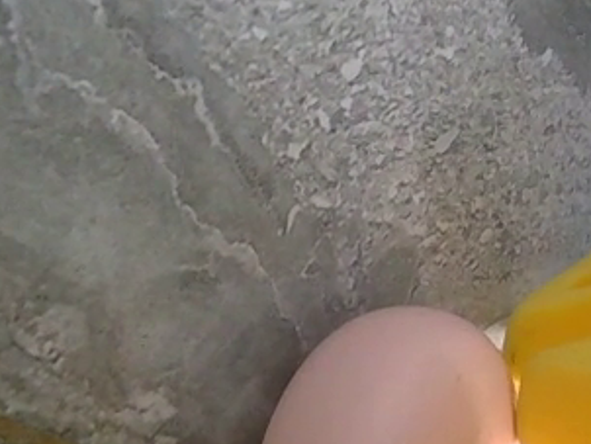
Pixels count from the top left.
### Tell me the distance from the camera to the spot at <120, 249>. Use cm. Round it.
9cm

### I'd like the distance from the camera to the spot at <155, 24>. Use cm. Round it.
8cm

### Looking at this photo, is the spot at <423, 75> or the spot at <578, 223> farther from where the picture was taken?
the spot at <578, 223>

